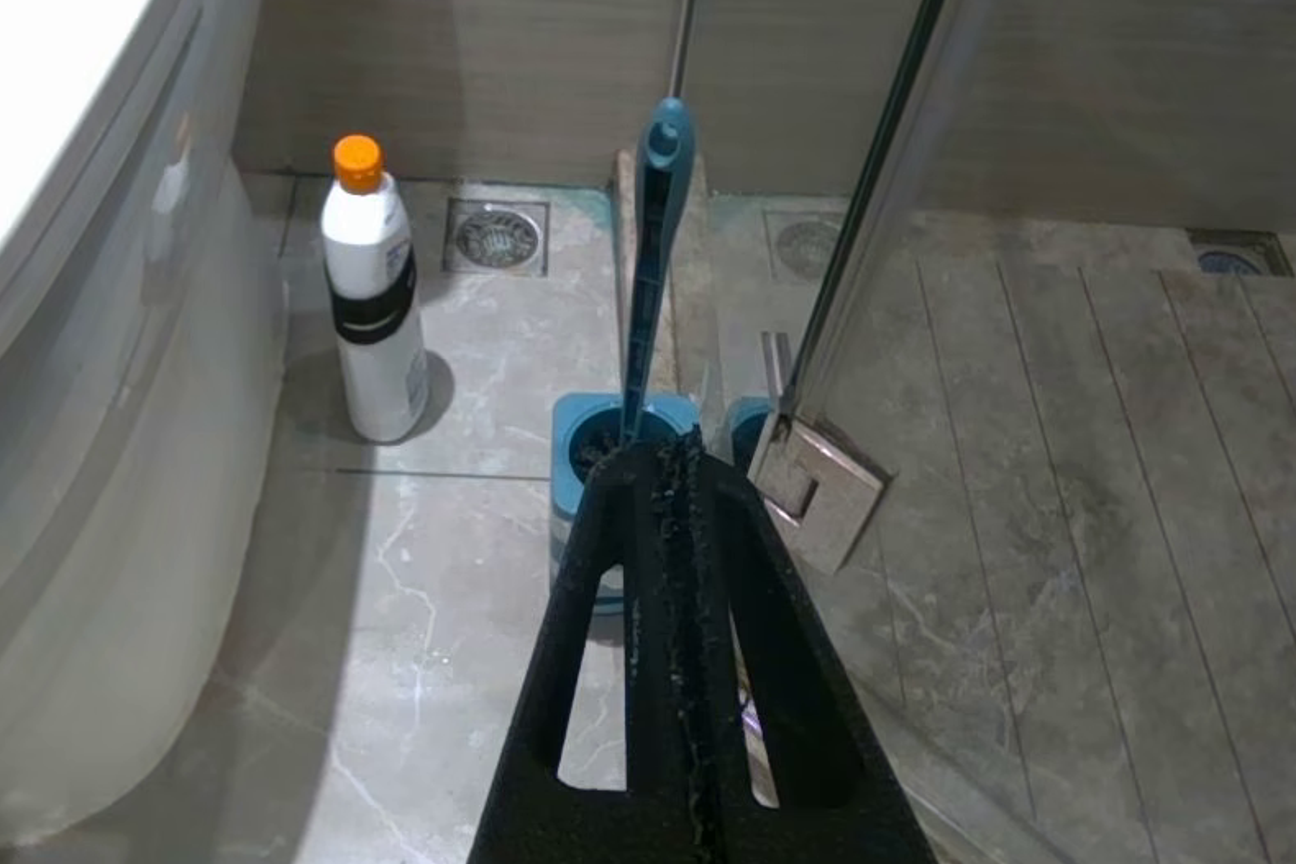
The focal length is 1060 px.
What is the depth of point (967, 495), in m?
0.45
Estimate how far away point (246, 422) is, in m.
0.81
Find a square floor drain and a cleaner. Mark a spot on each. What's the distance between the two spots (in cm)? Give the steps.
Square floor drain: pixel (496, 245), depth ≈ 92.1 cm
Cleaner: pixel (371, 272), depth ≈ 67.7 cm
Offset across the image ≈ 10.5 cm
Depth offset = 92.1 - 67.7 = 24.4 cm
Distance = sqrt(offset across the image^2 + depth offset^2) = sqrt(10.5^2 + 24.4^2) = 26.6 cm
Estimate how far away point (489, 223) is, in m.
0.93
